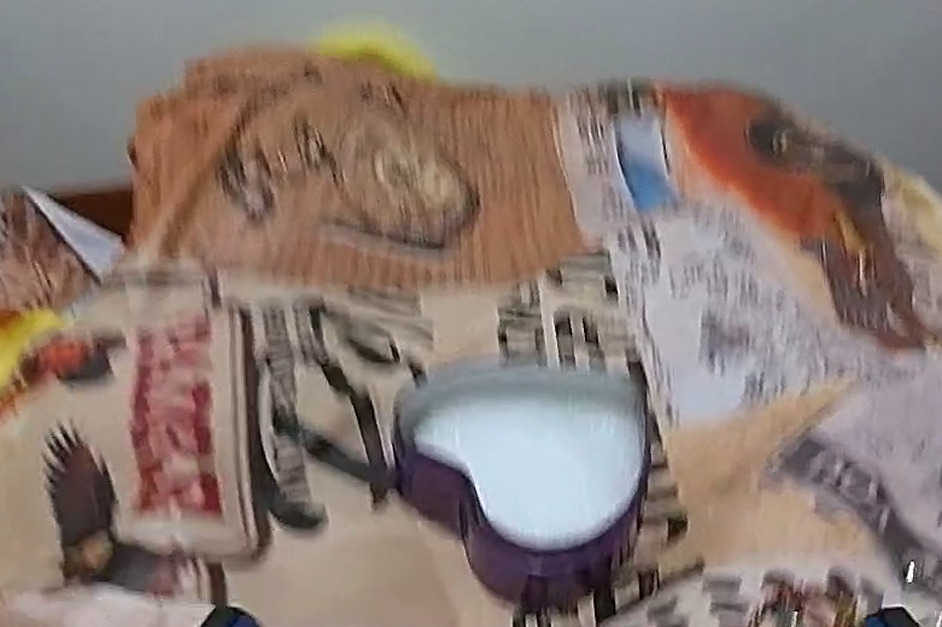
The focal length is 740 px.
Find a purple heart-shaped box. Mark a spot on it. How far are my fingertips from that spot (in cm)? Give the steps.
Where the fingertips would meet: pixel (558, 604), depth ≈ 13.1 cm
Purple heart-shaped box: pixel (521, 457), depth ≈ 28.2 cm
Ahead = object depth − fingertip depth = 28.2 − 13.1 = 15.1 cm
Right of the fingertips ≈ -1.4 cm
Down from the fingertips ≈ -1.7 cm
Straight-line distance = √(ahead² + right² + down²) = √(15.1² + (-1.4)² + (-1.7)²) = 15.3 cm
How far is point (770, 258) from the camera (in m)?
0.510
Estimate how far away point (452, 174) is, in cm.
61.9
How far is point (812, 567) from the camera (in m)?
0.232
